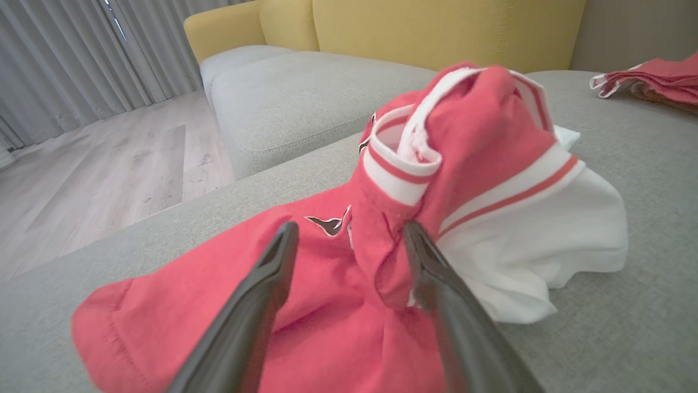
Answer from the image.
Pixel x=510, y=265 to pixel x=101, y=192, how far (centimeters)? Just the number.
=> 175.3
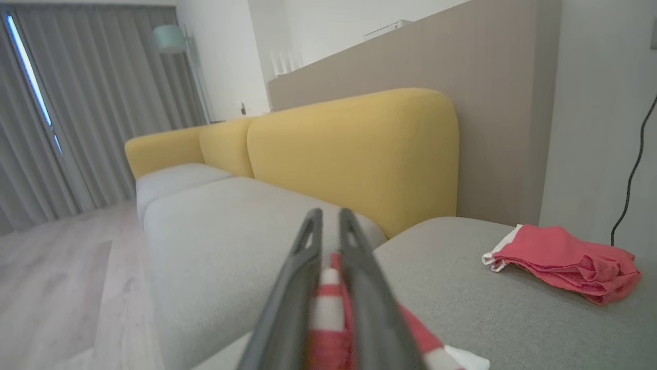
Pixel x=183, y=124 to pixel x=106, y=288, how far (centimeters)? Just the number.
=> 248.9
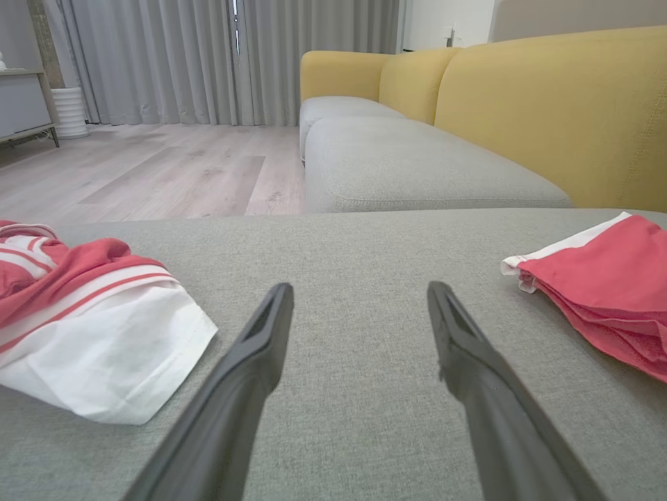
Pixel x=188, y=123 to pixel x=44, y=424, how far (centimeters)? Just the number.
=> 387.1
